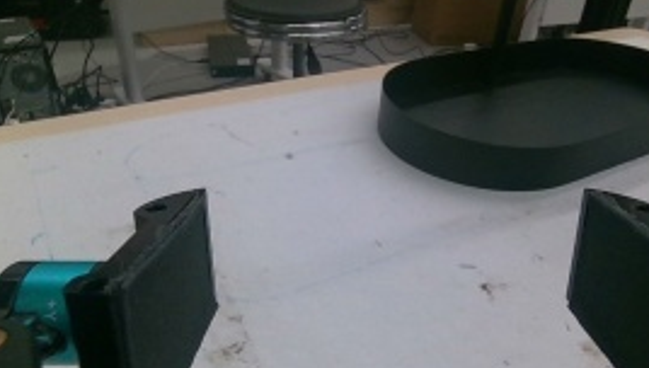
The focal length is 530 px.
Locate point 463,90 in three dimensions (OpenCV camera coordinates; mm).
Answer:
(118, -78, 444)

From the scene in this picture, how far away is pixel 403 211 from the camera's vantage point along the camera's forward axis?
0.292m

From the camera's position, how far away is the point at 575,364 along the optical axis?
204mm

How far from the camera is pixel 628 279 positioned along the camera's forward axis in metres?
0.087

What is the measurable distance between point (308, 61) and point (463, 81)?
779 millimetres

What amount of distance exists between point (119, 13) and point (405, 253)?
5.347 ft

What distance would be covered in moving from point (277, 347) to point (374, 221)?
0.326ft

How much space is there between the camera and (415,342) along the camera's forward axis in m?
0.212

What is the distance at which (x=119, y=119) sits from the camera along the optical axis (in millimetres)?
380

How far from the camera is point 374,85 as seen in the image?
451 millimetres

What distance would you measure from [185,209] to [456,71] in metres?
0.384

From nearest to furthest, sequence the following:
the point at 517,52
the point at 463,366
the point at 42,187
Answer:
1. the point at 463,366
2. the point at 42,187
3. the point at 517,52

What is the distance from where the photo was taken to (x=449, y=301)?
0.232 m

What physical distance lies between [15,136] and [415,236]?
0.881 feet

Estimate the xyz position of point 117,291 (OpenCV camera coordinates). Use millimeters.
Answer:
(-27, 14, 69)

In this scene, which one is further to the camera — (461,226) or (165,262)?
(461,226)

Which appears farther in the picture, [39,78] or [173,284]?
[39,78]

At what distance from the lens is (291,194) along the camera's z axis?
0.995 ft

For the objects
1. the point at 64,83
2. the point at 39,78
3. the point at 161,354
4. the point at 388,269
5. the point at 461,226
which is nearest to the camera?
the point at 161,354

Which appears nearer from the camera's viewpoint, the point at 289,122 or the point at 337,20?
the point at 289,122

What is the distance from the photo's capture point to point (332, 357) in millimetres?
205

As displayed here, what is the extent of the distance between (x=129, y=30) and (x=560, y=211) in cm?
164.1

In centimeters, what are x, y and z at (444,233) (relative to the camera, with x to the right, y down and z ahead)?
(6.4, 2.6, 27.6)
